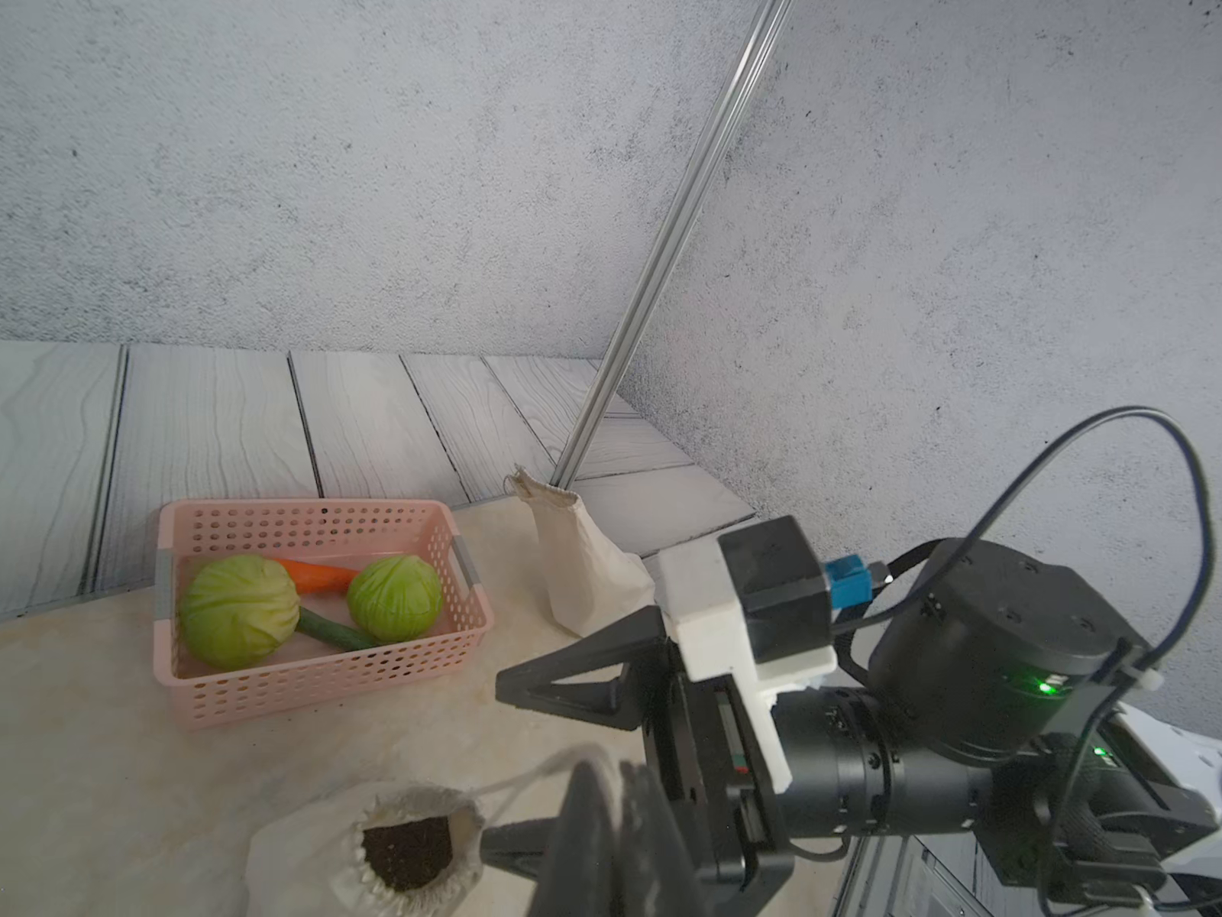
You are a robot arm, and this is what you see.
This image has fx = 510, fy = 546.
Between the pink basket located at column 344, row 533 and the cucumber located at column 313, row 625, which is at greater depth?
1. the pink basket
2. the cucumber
1. the pink basket
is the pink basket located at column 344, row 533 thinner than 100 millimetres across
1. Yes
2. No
2. No
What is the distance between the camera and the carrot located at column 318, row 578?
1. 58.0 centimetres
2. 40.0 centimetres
1. 58.0 centimetres
